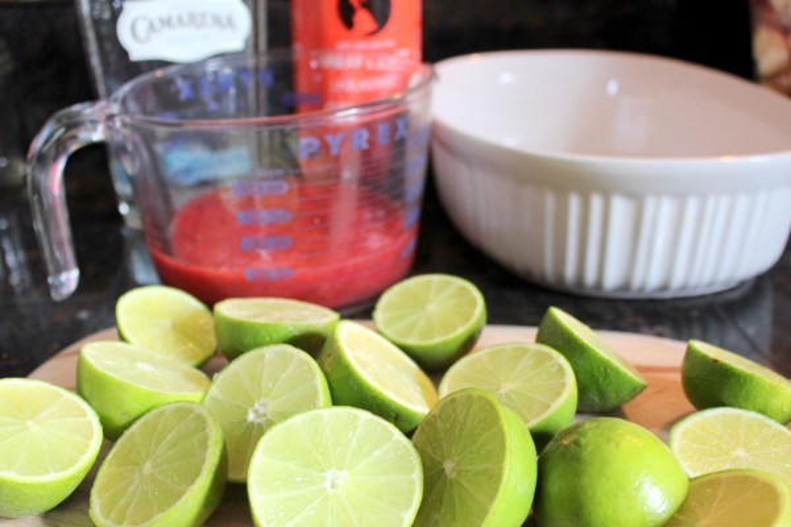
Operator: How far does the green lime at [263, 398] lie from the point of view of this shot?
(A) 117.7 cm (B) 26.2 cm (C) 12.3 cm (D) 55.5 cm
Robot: D
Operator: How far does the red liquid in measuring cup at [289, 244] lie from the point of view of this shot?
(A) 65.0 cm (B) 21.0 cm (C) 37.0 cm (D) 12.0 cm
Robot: A
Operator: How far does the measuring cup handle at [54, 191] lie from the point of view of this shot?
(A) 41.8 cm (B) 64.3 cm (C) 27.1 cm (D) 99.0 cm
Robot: B
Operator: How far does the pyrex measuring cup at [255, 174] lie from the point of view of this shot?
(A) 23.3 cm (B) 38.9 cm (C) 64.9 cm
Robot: C
